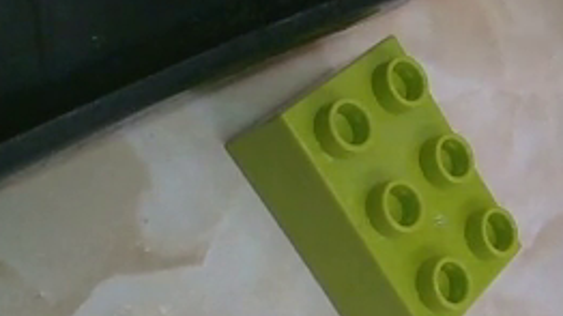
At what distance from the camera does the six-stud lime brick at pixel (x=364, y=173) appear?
Around 14.5 cm
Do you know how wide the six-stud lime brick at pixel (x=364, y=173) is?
Around 3.6 cm
